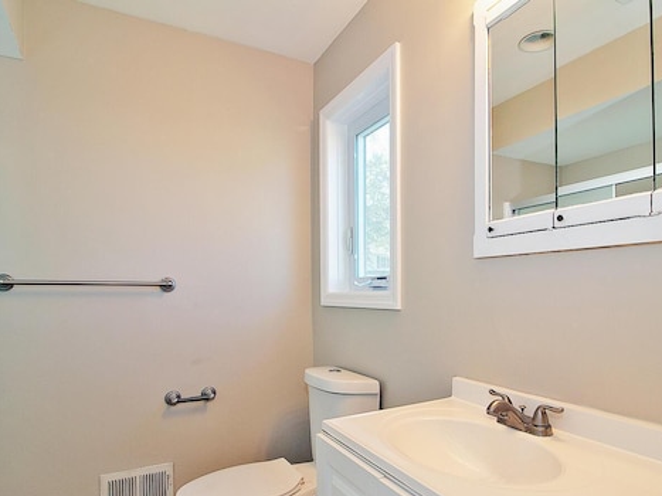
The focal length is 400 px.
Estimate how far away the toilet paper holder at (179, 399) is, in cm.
180.1
